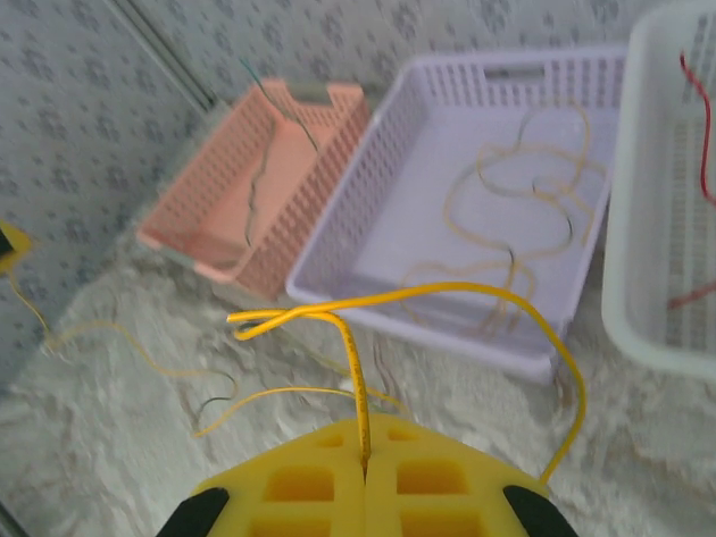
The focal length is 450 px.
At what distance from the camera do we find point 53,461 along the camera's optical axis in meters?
0.550

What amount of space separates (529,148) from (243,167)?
1.345 feet

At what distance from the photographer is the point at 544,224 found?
0.448 meters

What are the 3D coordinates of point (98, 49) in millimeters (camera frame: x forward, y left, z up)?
(730, 430, 364)

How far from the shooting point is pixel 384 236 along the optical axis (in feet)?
1.704

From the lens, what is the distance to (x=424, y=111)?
1.897 feet

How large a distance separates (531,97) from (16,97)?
721 mm

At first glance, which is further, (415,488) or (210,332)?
(210,332)

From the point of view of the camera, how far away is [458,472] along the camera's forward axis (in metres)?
0.069

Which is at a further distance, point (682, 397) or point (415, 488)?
point (682, 397)

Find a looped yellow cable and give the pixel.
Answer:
(449,288)

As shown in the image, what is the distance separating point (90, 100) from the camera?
0.736 m

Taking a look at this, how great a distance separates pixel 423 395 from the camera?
41.2cm

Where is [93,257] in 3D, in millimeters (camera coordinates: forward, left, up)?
(788, 472, 20)

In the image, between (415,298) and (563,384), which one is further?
(415,298)

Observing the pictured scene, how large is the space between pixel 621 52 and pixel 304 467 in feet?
1.636

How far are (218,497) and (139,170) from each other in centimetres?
88.6

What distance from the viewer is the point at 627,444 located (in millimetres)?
332
